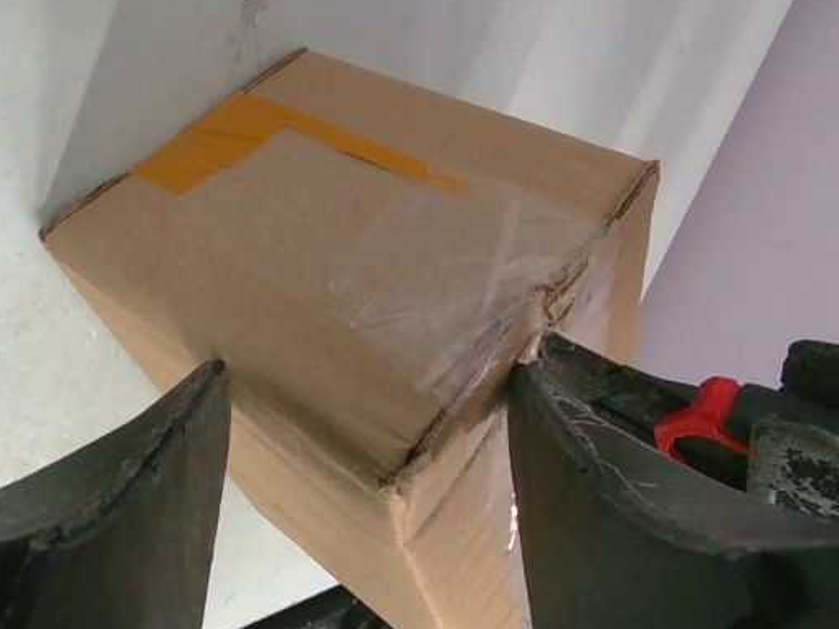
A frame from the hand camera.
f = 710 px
how far is the hand from the orange strip at the finger tips
Give it in inches. Round it.
Answer: 3
How far must you still advance to be level with the box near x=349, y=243? Give it in inches. Round it.
Answer: 1
